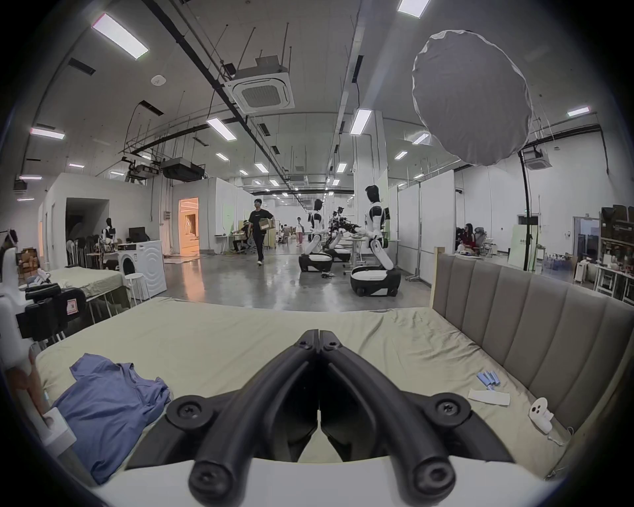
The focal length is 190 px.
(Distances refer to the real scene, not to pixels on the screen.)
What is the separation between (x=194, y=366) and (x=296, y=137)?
869.4 cm

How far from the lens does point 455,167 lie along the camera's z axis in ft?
23.49

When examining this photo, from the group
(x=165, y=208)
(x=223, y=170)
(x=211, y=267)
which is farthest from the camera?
(x=223, y=170)

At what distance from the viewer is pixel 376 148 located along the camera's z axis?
5.67 metres

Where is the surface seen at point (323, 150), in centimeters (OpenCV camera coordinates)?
(31.5, -499.6, 824.1)

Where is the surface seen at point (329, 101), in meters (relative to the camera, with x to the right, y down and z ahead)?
(0.422, -5.033, 4.881)

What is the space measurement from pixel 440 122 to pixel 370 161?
18.303ft

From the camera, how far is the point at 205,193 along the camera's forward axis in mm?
6570

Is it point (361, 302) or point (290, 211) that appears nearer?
point (361, 302)

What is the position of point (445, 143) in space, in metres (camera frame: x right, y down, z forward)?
(0.839, -0.719, 0.900)

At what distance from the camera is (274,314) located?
3.349 feet

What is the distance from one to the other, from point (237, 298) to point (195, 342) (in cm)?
198.6

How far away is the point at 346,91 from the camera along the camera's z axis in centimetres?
331.6

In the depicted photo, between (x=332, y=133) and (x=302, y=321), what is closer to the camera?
(x=302, y=321)

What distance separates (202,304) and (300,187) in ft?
28.34

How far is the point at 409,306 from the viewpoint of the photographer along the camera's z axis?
2116 millimetres

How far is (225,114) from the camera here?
4379 millimetres

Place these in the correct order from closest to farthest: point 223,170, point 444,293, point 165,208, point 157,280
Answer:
1. point 444,293
2. point 157,280
3. point 165,208
4. point 223,170

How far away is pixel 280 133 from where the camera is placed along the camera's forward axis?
6.83 m

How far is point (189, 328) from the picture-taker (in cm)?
75.8

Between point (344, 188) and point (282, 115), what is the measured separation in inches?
170.85

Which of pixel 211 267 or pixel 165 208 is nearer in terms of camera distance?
pixel 211 267

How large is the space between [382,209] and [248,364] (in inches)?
91.37
